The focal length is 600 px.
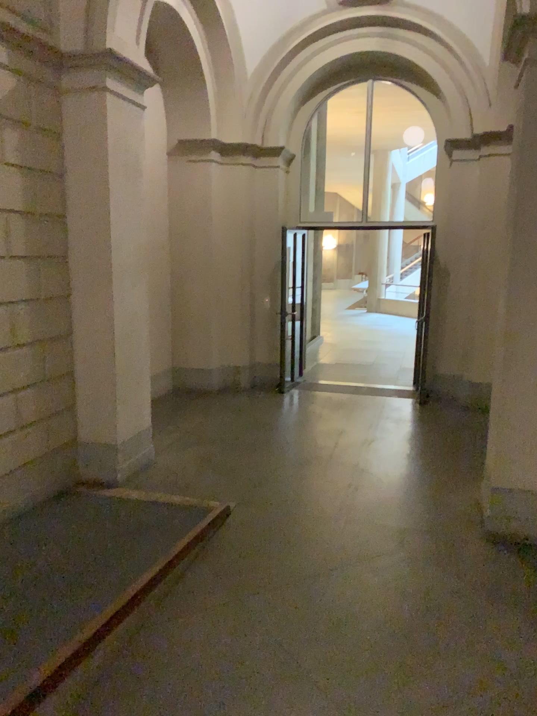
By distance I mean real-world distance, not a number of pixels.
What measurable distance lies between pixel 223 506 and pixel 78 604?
144cm

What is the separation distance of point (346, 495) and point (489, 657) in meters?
1.83

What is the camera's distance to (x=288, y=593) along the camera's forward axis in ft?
10.4

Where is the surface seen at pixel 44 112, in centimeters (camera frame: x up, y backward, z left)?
(162, -396, 150)

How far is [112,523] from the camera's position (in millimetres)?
3766

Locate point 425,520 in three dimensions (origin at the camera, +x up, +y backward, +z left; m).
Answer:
(-1.11, -4.02, -1.05)

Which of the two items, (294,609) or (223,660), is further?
(294,609)

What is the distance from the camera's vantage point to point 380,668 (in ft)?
8.56

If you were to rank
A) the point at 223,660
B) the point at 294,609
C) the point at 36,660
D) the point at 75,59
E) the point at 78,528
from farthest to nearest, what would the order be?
the point at 75,59 → the point at 78,528 → the point at 294,609 → the point at 223,660 → the point at 36,660

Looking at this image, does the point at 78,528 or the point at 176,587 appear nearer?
the point at 176,587

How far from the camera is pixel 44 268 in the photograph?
4.06m

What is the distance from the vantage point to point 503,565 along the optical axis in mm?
3463

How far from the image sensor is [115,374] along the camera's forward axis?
14.5 ft

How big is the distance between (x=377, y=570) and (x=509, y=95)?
309 centimetres

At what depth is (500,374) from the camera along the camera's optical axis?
380cm

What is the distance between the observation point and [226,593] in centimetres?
314

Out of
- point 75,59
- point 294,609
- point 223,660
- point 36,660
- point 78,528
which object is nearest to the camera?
point 36,660

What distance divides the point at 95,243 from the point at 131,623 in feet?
8.59

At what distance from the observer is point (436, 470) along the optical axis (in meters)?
4.92

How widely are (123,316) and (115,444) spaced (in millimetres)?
975

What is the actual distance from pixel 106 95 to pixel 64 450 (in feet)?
8.39

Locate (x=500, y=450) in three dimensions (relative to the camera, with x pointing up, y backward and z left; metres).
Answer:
(-0.60, -3.77, -1.46)
